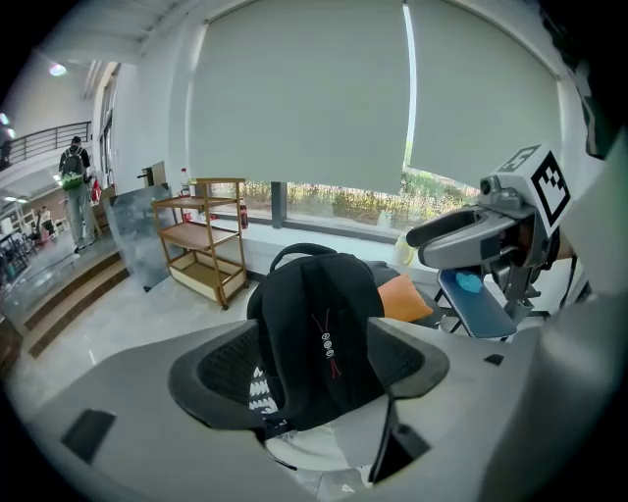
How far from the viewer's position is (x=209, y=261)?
129.6 centimetres

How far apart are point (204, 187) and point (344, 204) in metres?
1.00

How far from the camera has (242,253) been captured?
1.04 metres

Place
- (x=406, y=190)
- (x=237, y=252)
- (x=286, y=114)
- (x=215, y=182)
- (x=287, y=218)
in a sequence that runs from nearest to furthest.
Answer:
(x=215, y=182), (x=286, y=114), (x=406, y=190), (x=237, y=252), (x=287, y=218)

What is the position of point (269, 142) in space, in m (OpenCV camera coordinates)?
(-0.341, -0.776, 0.937)

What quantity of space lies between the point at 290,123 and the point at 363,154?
0.55m

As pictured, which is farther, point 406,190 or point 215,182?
point 406,190

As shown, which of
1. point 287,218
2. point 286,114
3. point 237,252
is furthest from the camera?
point 287,218

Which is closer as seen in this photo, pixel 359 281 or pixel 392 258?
pixel 359 281

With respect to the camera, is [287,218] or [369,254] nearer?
[369,254]

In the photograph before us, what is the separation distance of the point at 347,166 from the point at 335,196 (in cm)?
31.9

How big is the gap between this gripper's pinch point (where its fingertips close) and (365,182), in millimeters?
998

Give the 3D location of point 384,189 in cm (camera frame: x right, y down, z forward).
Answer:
(46.2, -38.5, 90.4)

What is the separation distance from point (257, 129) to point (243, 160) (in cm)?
26.6

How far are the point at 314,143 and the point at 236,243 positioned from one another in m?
0.96

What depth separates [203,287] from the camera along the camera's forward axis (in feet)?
3.02

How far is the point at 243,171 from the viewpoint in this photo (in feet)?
3.53

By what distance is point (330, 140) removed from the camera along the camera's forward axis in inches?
33.50

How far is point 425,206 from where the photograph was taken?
102.3cm

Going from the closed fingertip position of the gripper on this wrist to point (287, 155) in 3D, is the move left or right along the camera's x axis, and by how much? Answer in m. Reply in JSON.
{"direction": "left", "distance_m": 0.205}

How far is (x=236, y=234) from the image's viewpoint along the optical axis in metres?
0.97

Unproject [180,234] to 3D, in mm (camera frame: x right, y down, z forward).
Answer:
(-1040, -93, 899)

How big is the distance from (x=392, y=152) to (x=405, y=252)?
65.0cm

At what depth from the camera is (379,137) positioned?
0.77 m

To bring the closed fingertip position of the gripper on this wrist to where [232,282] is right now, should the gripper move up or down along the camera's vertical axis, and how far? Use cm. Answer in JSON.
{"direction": "down", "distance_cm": 22.3}

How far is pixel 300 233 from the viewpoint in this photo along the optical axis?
1208 millimetres

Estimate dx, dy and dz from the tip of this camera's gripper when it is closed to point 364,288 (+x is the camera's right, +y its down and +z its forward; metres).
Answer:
(0.093, 0.033, 0.179)
